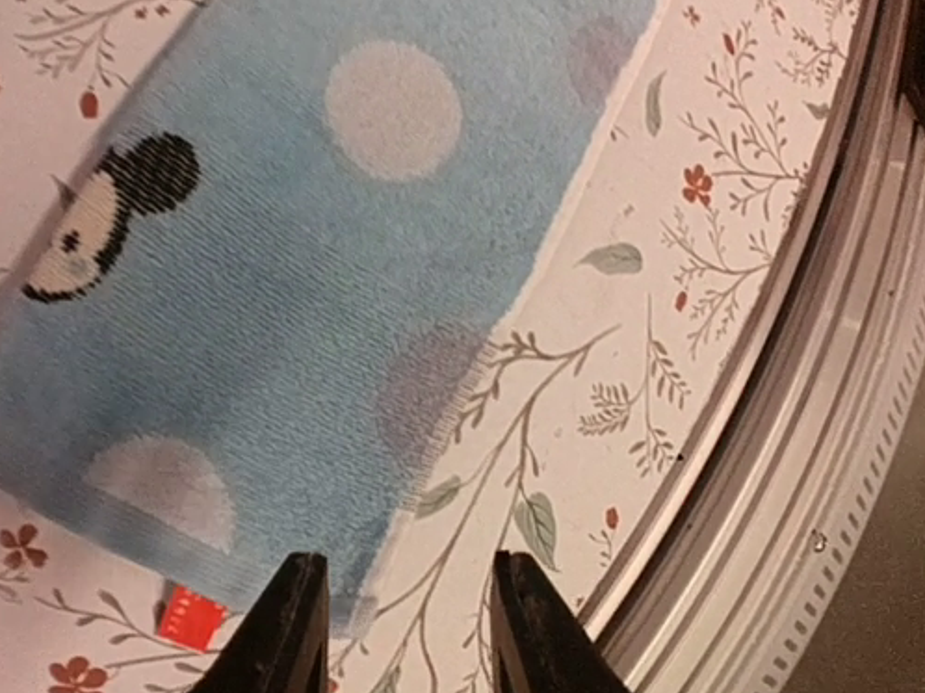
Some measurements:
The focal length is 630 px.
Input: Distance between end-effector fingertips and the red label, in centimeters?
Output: 10.5 cm.
